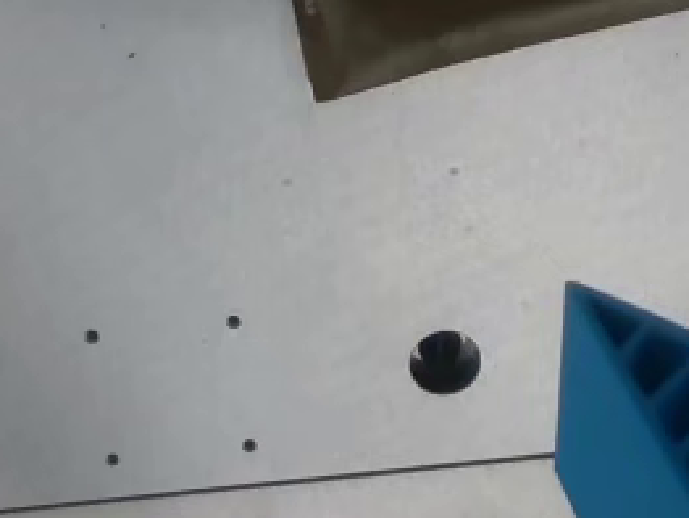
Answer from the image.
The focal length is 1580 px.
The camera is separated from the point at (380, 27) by 0.363 m.
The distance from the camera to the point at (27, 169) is 0.375 m.
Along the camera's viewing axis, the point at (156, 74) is 0.367 m out.
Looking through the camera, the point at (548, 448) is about 0.415 m away.
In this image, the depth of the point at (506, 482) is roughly 0.417 m.
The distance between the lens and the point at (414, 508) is 0.418 m.
